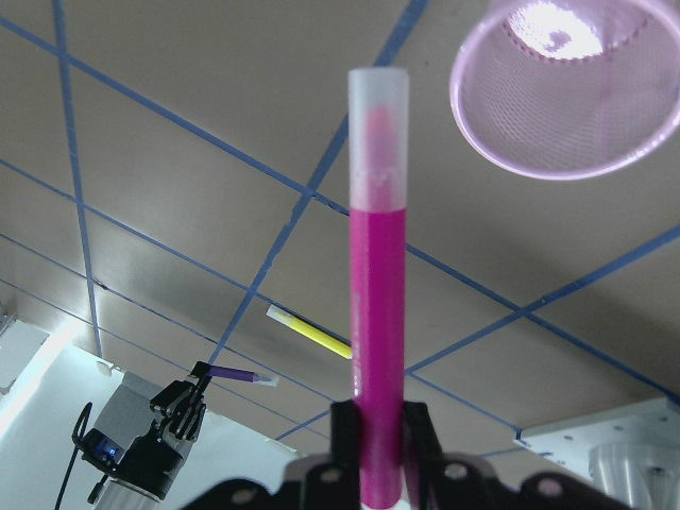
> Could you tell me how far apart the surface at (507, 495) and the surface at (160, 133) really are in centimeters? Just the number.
43
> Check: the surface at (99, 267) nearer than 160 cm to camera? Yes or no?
yes
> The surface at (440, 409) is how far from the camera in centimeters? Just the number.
74
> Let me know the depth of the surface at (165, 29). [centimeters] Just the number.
36
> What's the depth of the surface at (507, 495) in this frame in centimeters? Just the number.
11
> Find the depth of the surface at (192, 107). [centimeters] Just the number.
41
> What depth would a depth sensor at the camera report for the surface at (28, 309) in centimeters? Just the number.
107
